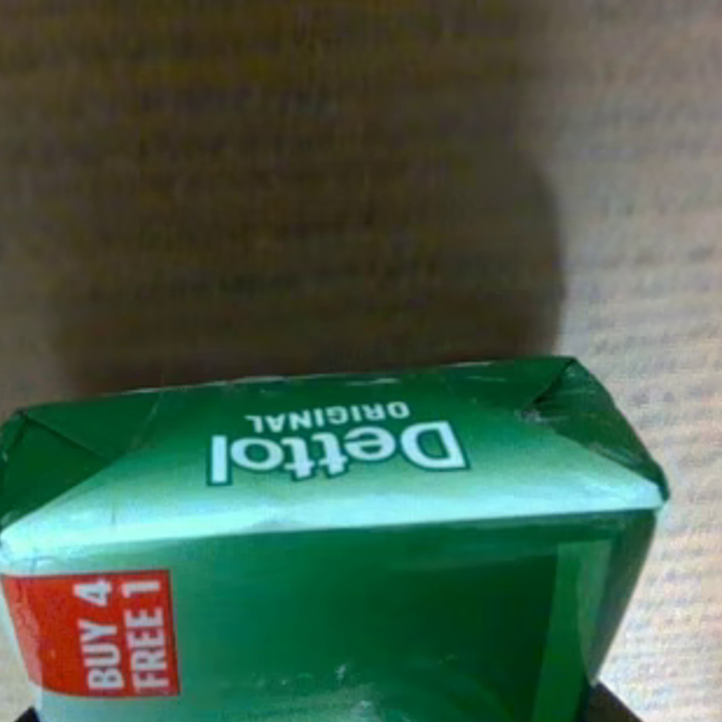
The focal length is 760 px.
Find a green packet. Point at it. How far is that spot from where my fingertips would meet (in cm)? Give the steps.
Where the fingertips would meet: at (288, 690), depth ≈ 9.5 cm
Green packet: at (307, 561), depth ≈ 5.6 cm
Ahead = object depth - fingertip depth = 5.6 - 9.5 = -3.9 cm
Right of the fingertips ≈ 0.2 cm
Down from the fingertips ≈ -2.3 cm
Straight-line distance = √(ahead² + right² + down²) = √((-3.9)² + 0.2² + (-2.3)²) = 4.5 cm
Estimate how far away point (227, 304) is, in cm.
7.3
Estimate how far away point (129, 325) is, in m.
0.073
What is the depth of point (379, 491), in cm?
5.5
